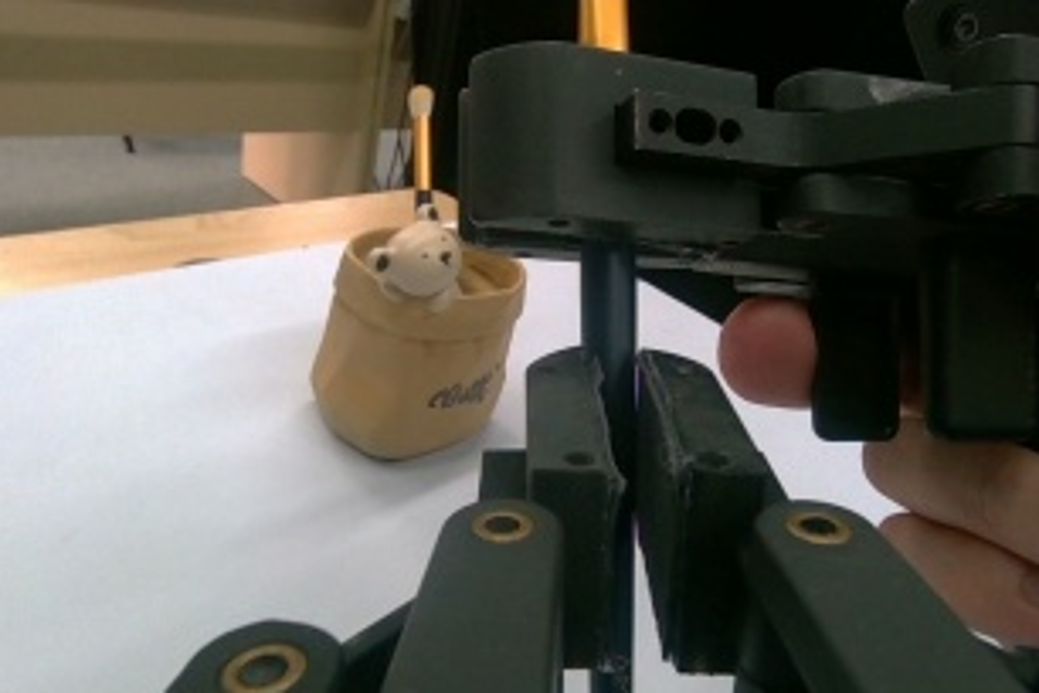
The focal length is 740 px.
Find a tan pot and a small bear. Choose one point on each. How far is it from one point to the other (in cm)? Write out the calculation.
Tan pot: pixel (405, 375), depth ≈ 28.6 cm
Small bear: pixel (415, 263), depth ≈ 25.6 cm
Offset across the image ≈ 3.9 cm
Depth offset = 28.6 - 25.6 = 3.0 cm
Total distance = sqrt(offset across the image^2 + depth offset^2) = sqrt(3.9^2 + 3.0^2) = 4.9 cm
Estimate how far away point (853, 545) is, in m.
0.070
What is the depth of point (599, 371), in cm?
10.2
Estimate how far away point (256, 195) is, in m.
2.149
